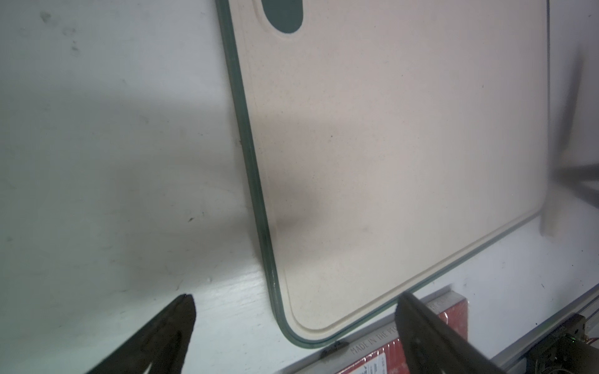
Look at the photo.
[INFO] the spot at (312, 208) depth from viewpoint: 0.143 metres
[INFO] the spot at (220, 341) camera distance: 0.126 metres
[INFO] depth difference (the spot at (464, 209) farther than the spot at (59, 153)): 0.120 metres
